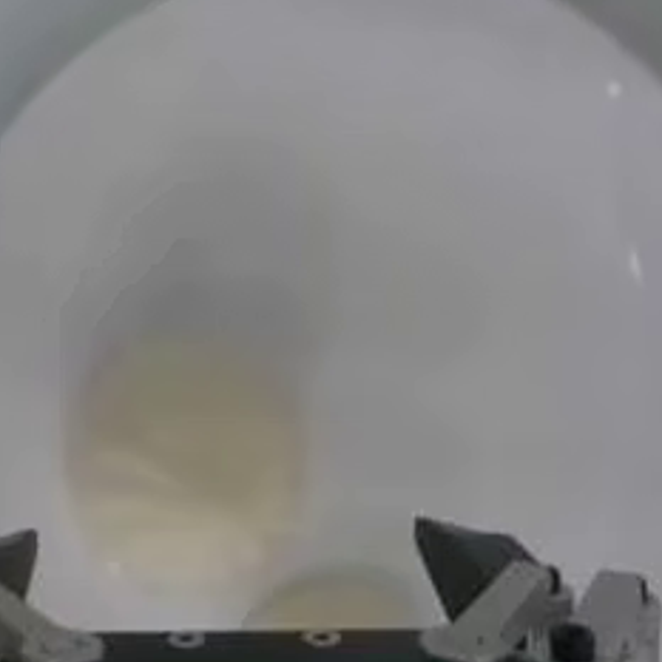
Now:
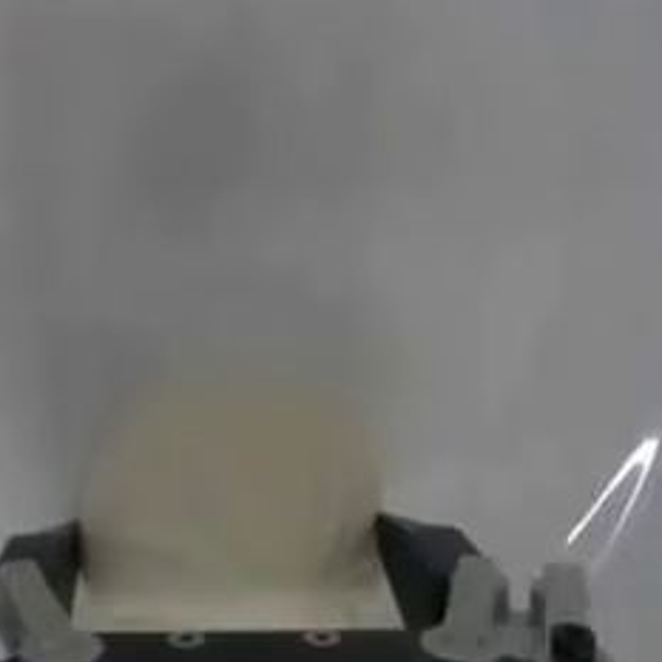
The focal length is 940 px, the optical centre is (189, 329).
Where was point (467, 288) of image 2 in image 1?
[534, 548]
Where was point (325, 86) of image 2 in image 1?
[475, 391]
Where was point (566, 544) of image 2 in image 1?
out of view
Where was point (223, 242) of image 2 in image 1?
[378, 482]
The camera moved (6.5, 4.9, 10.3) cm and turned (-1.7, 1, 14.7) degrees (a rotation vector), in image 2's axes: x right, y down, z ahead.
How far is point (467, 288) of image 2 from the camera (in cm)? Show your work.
Same point in image 1: (534, 548)
Lens distortion: small
Without the rotation = (534, 548) rotated by (1.7, -1, -14.7) degrees = (554, 426)
Shift in y = 426 − 288 = 138 px
Pixels from centre = 426 − 329 = 97 px
Depth = (focal length × move down − pixels from centre × move ahead) / shift = (940 × 4.9 − 97 × 10.3) / 138 = (4606 − 999.1) / 138 = 3606.9 / 138 = 26.1 cm
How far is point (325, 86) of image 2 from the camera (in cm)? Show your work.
Same point in image 1: (475, 391)
Lens distortion: small
Without the rotation = (475, 391) rotated by (1.7, -1, -14.7) degrees = (460, 291)
Shift in y = 291 − 86 = 205 px
Pixels from centre = 291 − 329 = -38 px
Depth = (focal length × move down − pixels from centre × move ahead) / shift = (940 × 4.9 − (-38) × 10.3) / 205 = (4606 − (-391.4)) / 205 = 4997.4 / 205 = 24.4 cm
